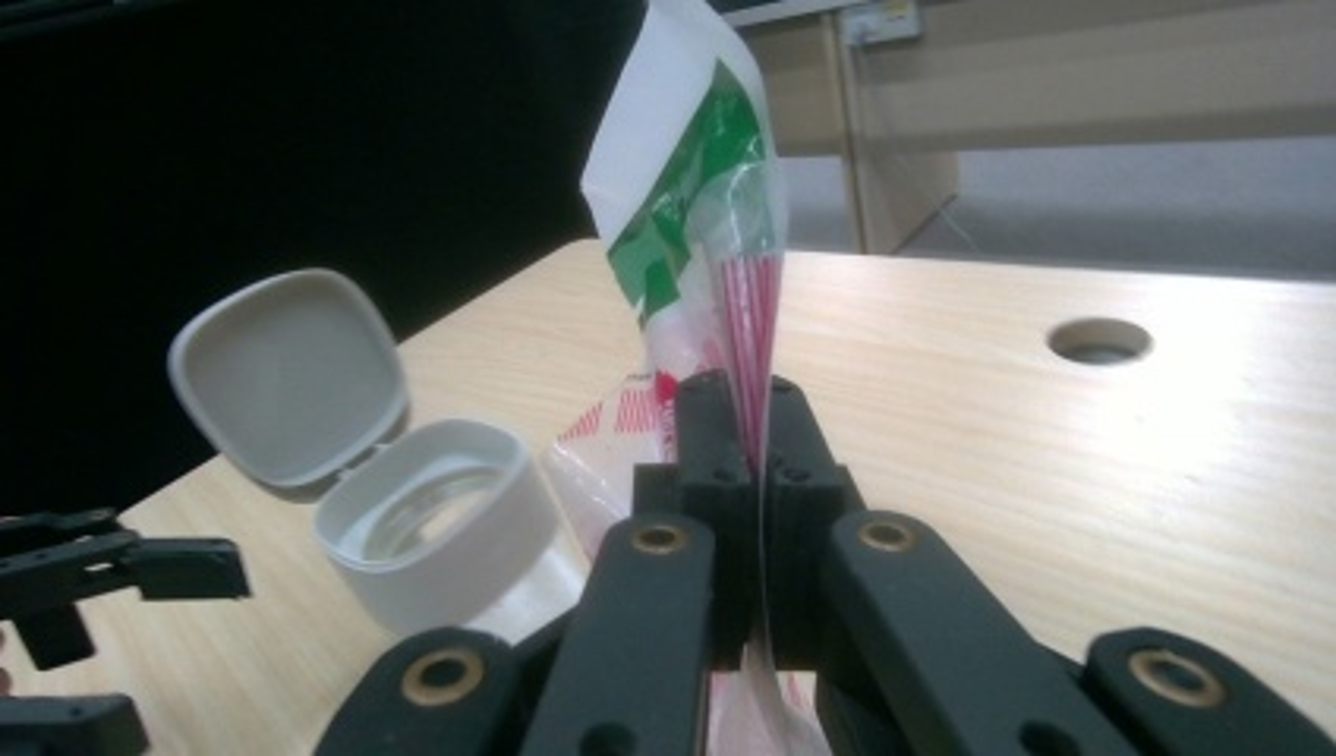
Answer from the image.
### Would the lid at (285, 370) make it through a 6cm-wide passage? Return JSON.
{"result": false}

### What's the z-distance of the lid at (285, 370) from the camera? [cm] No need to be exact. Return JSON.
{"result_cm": 26}

